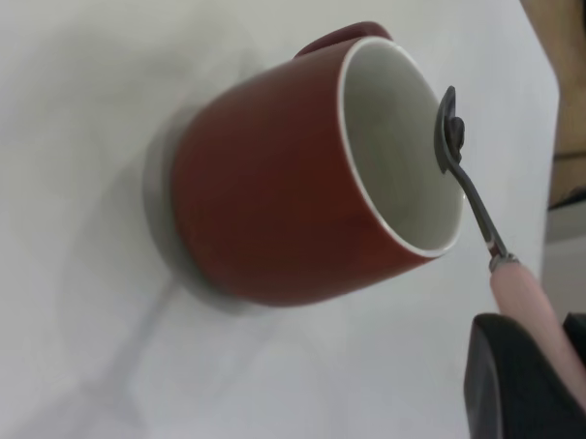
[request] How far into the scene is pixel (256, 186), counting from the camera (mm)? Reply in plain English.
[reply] Depth: 198 mm.
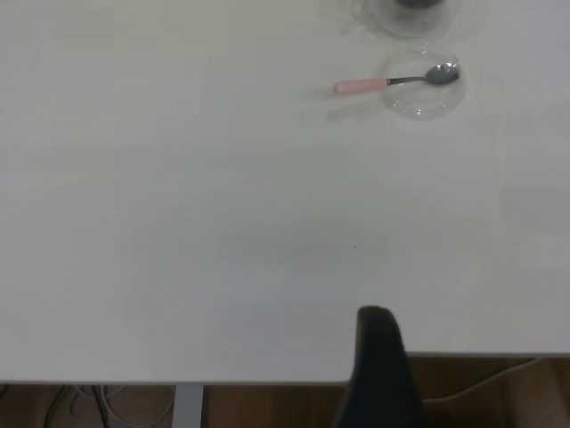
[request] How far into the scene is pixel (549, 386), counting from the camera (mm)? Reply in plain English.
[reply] Depth: 1145 mm.
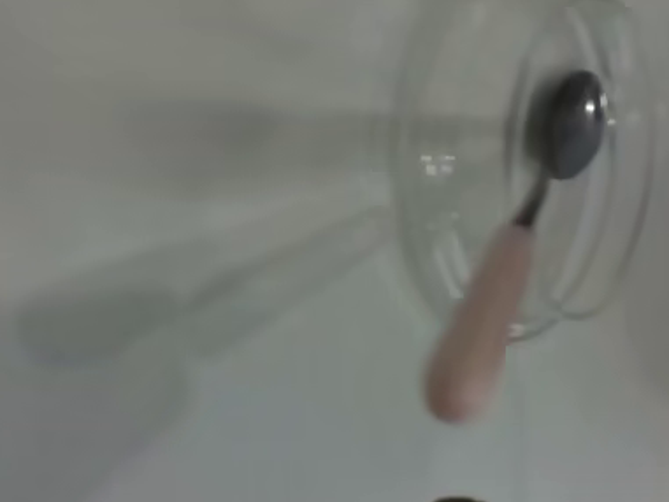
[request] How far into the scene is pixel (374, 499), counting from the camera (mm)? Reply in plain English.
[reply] Depth: 241 mm.
